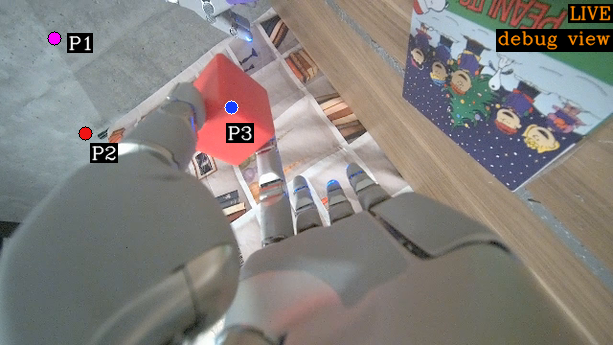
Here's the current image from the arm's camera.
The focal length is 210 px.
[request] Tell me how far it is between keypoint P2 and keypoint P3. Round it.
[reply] approximately 1.16 m
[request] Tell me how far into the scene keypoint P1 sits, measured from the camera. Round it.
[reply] approximately 0.65 m
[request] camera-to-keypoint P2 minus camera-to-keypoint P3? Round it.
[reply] approximately 0.77 m
